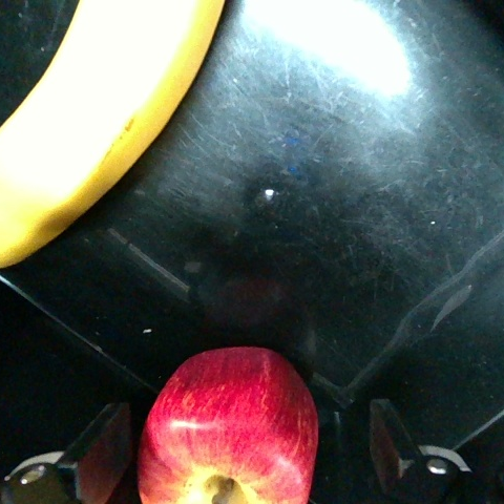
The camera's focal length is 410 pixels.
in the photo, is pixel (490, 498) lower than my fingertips Yes.
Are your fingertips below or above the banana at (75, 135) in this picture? Below.
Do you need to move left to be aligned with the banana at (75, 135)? Yes.
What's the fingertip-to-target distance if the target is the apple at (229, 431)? 27 mm.
